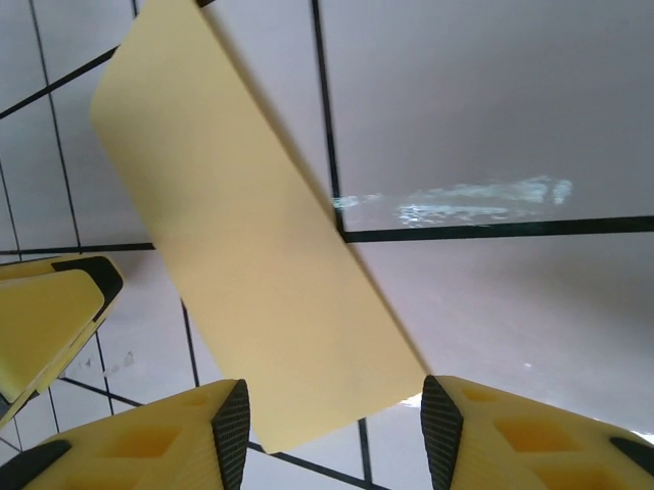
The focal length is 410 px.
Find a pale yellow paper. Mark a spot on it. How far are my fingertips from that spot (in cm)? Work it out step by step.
Where the fingertips would meet: at (335, 398), depth ~ 9.3 cm
Pale yellow paper: at (293, 321), depth ~ 16.6 cm
Forward = object depth - fingertip depth = 16.6 - 9.3 = 7.3 cm
Right of the fingertips ~ -1.6 cm
Down from the fingertips ~ -0.5 cm
Total distance = sqrt(forward**2 + right**2 + down**2) = sqrt(7.3**2 + (-1.6)**2 + (-0.5)**2) = 7.5 cm
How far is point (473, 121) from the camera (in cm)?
11.5
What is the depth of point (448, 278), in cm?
12.7
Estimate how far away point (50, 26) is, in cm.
23.2
